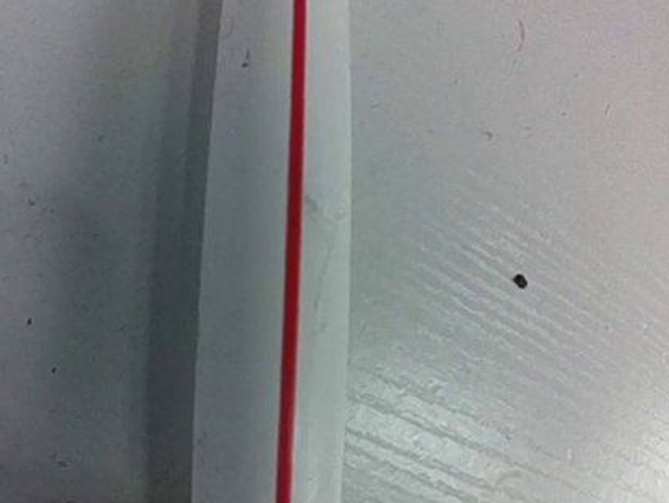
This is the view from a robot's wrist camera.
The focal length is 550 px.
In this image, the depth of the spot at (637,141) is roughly 0.143 metres.
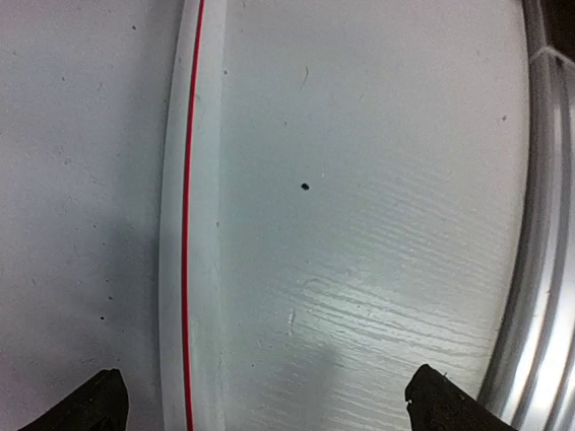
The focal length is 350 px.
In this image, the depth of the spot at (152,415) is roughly 0.134 metres.
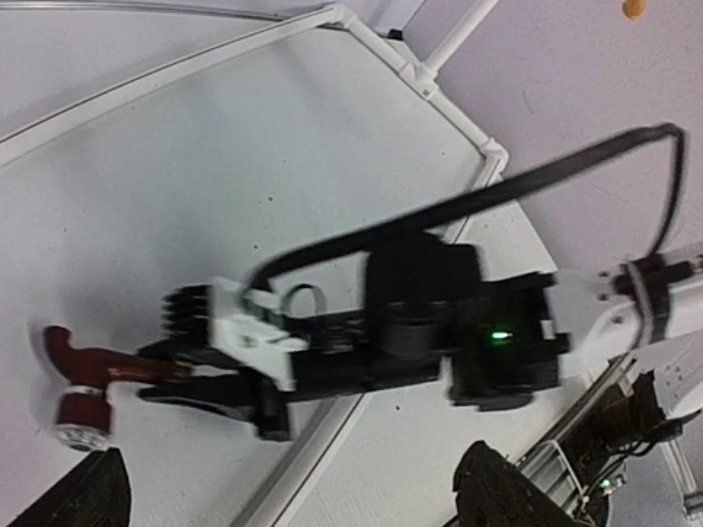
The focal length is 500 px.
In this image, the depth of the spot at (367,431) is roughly 0.441 metres.
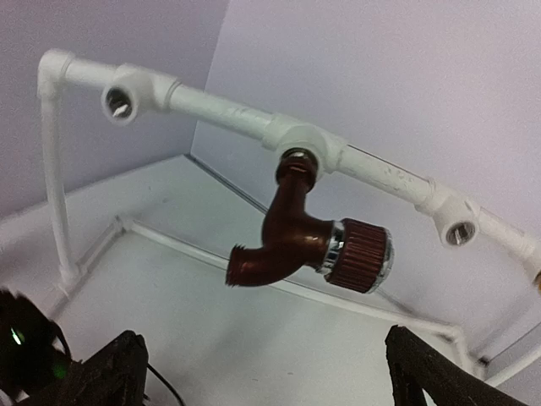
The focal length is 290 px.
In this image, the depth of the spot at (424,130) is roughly 0.539 metres.
